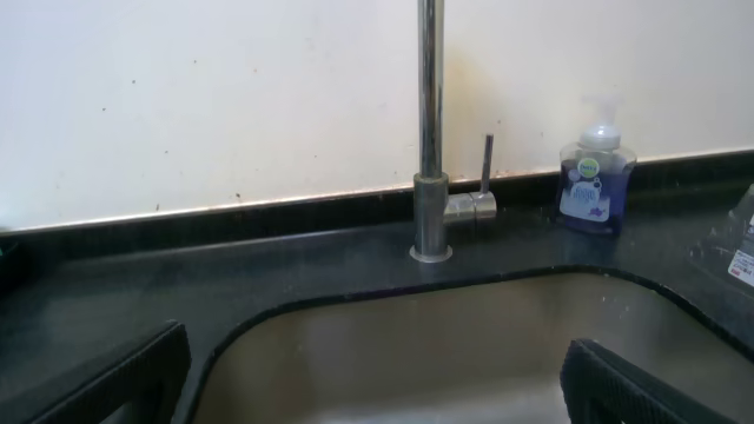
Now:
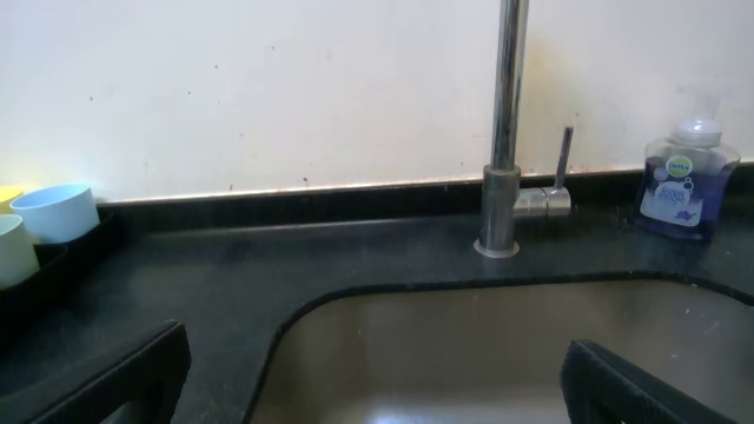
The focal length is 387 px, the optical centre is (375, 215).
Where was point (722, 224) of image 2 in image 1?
[627, 218]
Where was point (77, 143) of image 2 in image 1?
out of view
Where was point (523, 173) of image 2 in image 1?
[452, 180]
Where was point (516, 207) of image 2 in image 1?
[446, 213]
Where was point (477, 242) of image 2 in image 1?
[413, 248]
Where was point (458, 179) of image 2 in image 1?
[393, 188]
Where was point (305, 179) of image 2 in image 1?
[238, 195]
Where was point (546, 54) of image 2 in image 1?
[466, 67]
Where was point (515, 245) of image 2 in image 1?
[448, 249]
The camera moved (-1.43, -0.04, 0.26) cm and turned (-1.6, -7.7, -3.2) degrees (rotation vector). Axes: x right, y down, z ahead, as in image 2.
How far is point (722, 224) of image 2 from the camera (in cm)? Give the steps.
In image 1: (627, 218)
Lens distortion: small
With the camera's turn undone = (627, 218) rotated by (1.6, 7.7, 3.2) degrees = (708, 224)
Shift in x = 708 - 722 = -14 px
Pixels from centre = 708 - 375 = 333 px
Depth = (focal length × move right - pixels from centre × move ahead) / shift = (387 × (-1.43) - 333 × 0.26) / (-14) = (-553.41 - 86.58) / (-14) = -639.99 / (-14) = 45.7 cm
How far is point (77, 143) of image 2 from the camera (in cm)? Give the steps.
In image 1: out of view, so can't triangulate
Estimated depth ≈ 50.4 cm
